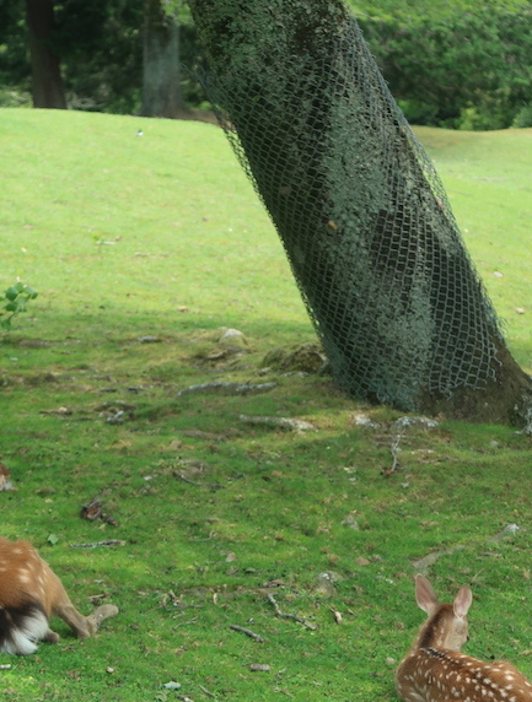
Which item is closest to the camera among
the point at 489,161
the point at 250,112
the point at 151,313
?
the point at 250,112

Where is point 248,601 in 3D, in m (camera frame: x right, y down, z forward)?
(-0.08, 1.23, 5.51)

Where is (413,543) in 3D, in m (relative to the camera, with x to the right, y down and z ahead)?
(0.82, 1.07, 6.27)

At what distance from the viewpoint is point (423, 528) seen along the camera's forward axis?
21.2 ft

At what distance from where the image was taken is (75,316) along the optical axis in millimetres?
12852

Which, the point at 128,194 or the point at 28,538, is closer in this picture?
the point at 28,538

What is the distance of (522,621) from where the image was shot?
5473mm

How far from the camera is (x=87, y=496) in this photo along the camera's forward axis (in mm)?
6725

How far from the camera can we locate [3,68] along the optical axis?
3556 centimetres

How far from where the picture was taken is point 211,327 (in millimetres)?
12382

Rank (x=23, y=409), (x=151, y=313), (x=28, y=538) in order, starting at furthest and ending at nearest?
(x=151, y=313) > (x=23, y=409) > (x=28, y=538)

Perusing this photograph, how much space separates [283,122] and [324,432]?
2097 millimetres

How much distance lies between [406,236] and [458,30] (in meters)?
26.5

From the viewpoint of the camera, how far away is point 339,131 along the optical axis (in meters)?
7.25

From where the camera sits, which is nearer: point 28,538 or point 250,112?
point 28,538

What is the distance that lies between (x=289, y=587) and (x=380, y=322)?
7.97ft

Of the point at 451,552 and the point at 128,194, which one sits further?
the point at 128,194

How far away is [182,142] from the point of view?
21961 mm

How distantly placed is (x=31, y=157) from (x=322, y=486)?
45.7ft

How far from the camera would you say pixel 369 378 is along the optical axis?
7.96 meters

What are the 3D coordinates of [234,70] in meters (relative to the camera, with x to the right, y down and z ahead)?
(-0.20, -1.75, 7.13)

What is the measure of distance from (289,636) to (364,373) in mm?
3045

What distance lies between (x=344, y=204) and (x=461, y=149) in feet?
76.3
